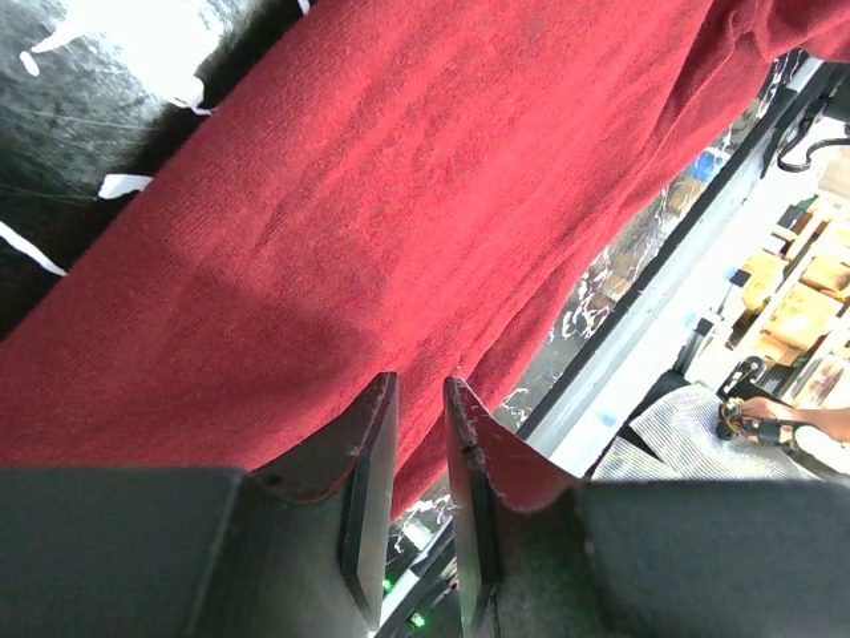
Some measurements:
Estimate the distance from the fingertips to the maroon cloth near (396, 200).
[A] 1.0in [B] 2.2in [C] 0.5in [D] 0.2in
B
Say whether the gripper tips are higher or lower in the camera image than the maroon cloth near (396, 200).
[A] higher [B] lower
B
